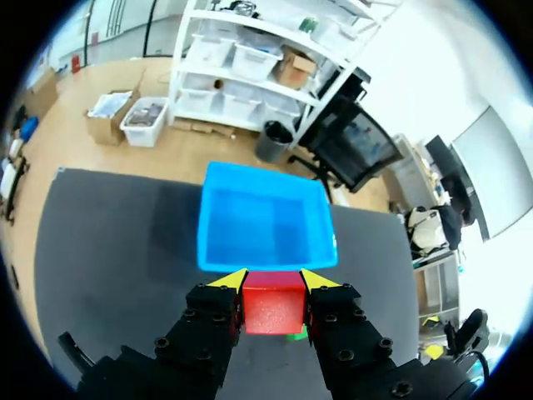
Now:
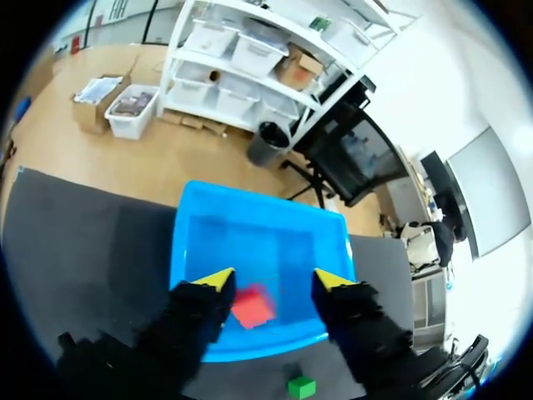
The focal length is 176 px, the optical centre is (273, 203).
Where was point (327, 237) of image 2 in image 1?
[314, 203]
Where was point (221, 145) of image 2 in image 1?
[230, 146]
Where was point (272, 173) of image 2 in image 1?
[280, 167]
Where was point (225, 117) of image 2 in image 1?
[232, 120]
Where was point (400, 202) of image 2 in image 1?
[408, 188]
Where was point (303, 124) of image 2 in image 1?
[305, 120]
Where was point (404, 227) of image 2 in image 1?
[411, 212]
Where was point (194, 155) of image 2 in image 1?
[207, 157]
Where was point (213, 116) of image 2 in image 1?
[221, 120]
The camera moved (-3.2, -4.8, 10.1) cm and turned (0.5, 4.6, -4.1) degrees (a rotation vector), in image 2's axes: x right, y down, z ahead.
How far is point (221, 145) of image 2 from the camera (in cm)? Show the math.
Match in image 1: (230, 146)
Lens distortion: small
With the camera's turn undone = (230, 146) rotated by (-0.5, -4.6, 4.1) degrees = (219, 143)
Parallax in x = 219 - 221 = -2 px, too small to triangulate
Depth by eye: about 122.6 cm
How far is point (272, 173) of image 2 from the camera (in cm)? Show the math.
Match in image 1: (280, 167)
Lens distortion: small
With the camera's turn undone = (280, 167) rotated by (-0.5, -4.6, 4.1) degrees = (268, 169)
Parallax in x = 268 - 272 = -4 px, too small to triangulate
Depth by eye: about 137.1 cm
